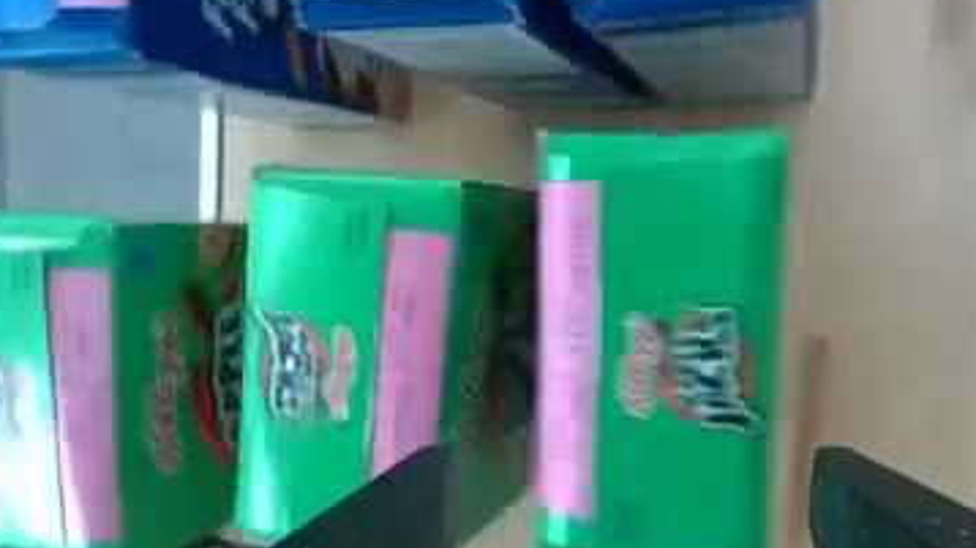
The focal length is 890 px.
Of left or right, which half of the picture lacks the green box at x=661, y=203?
Left.
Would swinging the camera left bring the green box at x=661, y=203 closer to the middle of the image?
No.
